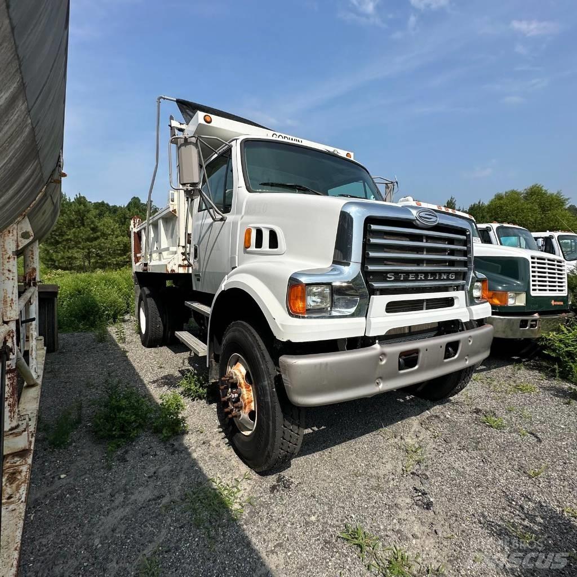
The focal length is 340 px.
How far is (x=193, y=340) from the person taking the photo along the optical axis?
12.1 feet

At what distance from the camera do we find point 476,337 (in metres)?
2.71

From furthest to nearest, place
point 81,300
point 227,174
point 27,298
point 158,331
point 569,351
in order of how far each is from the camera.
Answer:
point 81,300 → point 158,331 → point 569,351 → point 227,174 → point 27,298

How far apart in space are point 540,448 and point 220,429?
9.05 ft

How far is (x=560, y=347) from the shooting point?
14.5 ft

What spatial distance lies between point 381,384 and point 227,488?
1.28 meters

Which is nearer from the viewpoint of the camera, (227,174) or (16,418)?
(16,418)

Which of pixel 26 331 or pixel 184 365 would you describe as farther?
pixel 184 365

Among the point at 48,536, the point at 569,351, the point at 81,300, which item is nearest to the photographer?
the point at 48,536

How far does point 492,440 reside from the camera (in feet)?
9.71

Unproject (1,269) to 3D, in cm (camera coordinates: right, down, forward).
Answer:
(-191, -13, 226)

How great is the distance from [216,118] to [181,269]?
1818mm

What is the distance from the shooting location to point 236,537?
195 cm

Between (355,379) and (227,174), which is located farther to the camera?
(227,174)

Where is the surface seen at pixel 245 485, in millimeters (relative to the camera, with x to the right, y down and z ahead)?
(-298, 1381, 2375)

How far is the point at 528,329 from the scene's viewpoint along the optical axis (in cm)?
436

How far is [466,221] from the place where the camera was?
9.64 feet

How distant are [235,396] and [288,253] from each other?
1.16 meters

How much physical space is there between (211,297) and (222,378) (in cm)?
157

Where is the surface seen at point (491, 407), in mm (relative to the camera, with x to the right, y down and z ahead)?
(2148, 1260, 3590)

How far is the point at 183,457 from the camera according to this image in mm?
2678

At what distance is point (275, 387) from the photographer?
2.24 metres

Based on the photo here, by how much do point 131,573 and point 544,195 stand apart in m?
45.0
